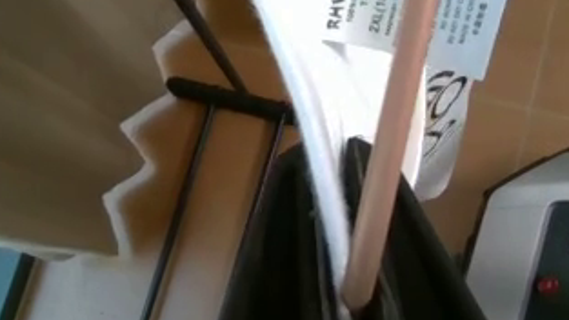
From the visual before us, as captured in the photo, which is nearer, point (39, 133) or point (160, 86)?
point (39, 133)

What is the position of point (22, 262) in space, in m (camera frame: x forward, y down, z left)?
(1.269, 0.219, 0.563)

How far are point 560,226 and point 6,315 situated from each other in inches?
43.20

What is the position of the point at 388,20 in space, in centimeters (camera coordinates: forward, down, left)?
(13.0, -3.0, -2.2)

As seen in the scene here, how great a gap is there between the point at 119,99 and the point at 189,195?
0.24 metres

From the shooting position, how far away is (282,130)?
127.2 cm

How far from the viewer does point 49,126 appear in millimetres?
935

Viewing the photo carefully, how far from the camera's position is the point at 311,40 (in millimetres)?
125

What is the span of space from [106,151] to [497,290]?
732 millimetres

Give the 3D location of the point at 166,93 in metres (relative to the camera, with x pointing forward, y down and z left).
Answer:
(1.333, -0.148, 0.264)

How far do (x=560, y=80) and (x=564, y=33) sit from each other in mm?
102

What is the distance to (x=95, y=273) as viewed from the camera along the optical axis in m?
1.27

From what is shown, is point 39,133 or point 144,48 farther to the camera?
point 144,48

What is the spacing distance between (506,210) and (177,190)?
0.67m

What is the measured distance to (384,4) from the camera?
13.0 cm

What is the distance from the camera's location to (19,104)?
33.55 inches

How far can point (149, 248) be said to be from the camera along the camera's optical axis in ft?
4.14

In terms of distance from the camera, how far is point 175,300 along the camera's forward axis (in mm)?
1226

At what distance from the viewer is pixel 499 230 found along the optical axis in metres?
0.94

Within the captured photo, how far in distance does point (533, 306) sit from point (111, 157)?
79.7 cm

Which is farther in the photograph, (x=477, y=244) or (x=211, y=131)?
(x=211, y=131)
